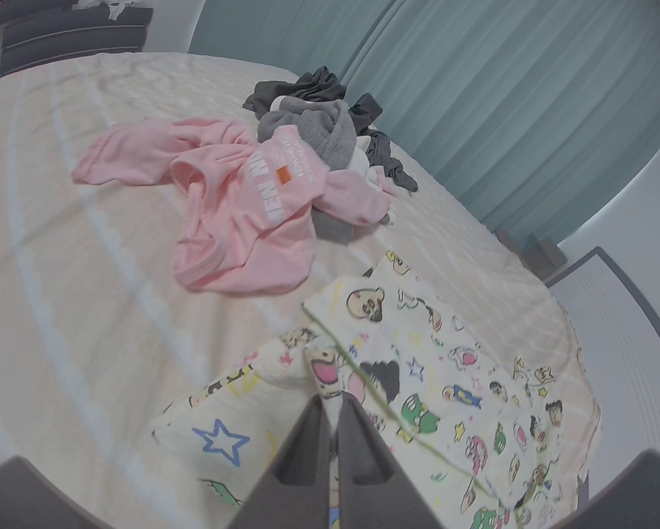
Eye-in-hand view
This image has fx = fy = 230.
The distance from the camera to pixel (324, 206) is 25.2 cm.
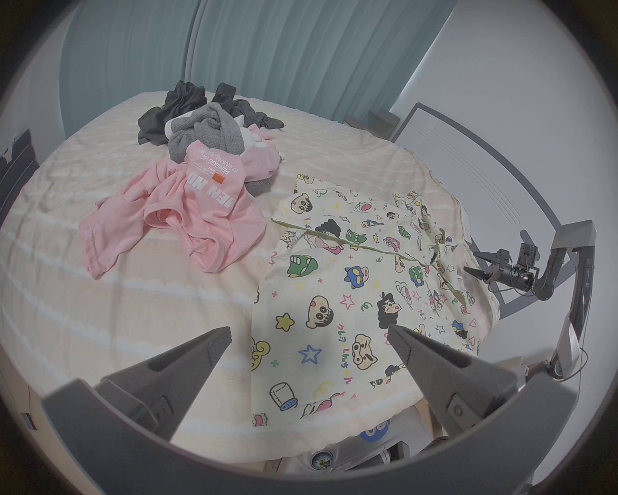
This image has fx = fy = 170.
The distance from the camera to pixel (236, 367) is 14.9 cm.
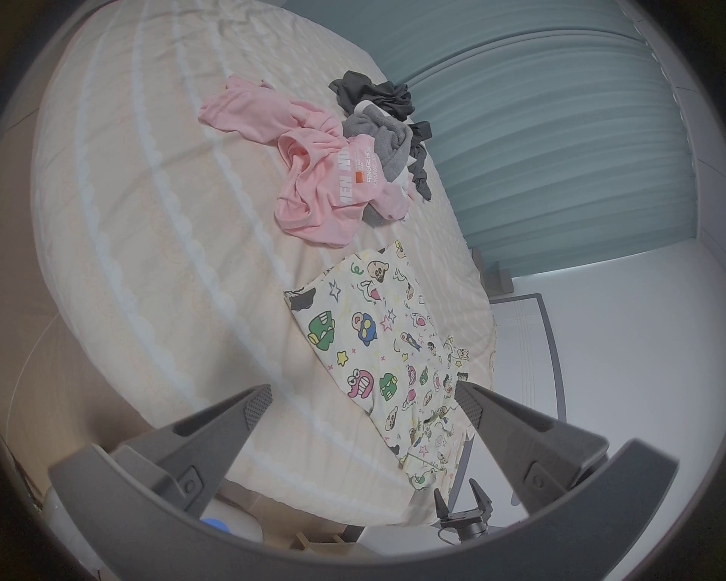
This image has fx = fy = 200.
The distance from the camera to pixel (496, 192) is 115.1 cm.
